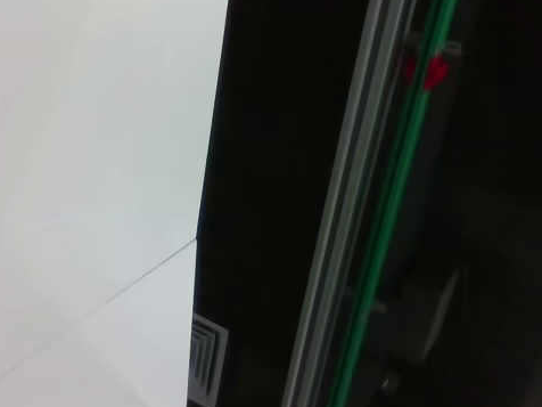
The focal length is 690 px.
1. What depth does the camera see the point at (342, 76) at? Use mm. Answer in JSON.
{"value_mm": 2451}
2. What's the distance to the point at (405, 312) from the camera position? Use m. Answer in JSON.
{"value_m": 2.774}
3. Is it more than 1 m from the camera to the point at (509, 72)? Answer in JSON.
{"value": true}
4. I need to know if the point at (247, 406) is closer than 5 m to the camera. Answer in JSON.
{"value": true}
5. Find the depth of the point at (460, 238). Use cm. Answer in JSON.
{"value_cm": 261.1}
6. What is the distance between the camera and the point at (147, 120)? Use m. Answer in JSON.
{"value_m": 0.742}
